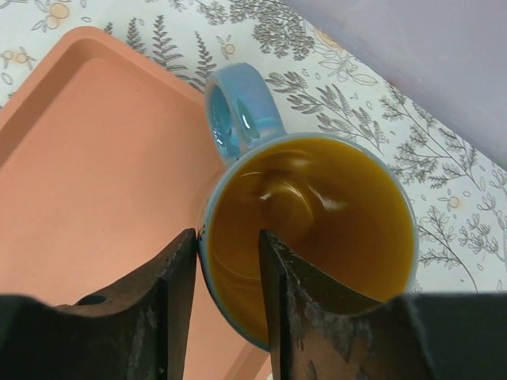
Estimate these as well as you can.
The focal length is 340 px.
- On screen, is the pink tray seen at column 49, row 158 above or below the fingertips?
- The pink tray seen at column 49, row 158 appears above the fingertips in the frame.
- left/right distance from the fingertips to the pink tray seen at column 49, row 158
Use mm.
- Should be 119 mm left.
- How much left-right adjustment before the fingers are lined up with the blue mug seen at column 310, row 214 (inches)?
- About 1.7 in right, I think.
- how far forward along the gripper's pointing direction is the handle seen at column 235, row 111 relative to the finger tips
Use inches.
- Something like 1.3 in.
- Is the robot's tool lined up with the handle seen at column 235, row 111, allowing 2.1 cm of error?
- no
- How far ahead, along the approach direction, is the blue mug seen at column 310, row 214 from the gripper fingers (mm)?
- Roughly 26 mm.
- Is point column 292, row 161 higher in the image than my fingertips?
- Yes.
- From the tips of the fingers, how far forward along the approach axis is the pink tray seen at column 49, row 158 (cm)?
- The pink tray seen at column 49, row 158: 8.1 cm.
